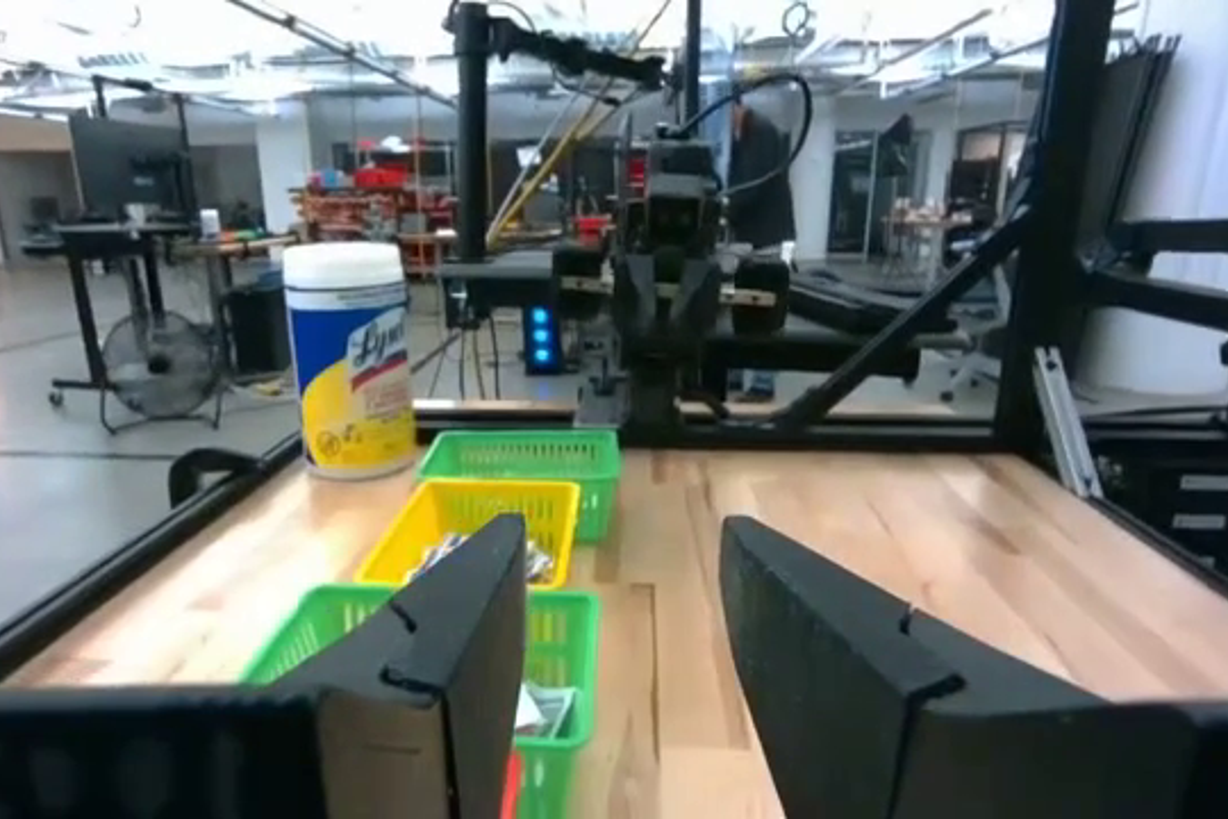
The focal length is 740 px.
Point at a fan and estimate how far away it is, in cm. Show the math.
Position in the image: (160, 353)
Endpoints: (107, 372), (218, 359)
Size in the image = sqrt((218 - 107)^2 + (372 - 359)^2) = 112 px
Real size: about 54.9 cm
Depth = focal length * real size / size in the image = 740 * 54.9 / 112 = 362.7 cm
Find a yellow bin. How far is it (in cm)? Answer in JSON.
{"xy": [449, 508], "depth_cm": 58.9}
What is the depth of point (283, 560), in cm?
58.0
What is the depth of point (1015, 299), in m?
0.77
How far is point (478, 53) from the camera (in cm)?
120.1
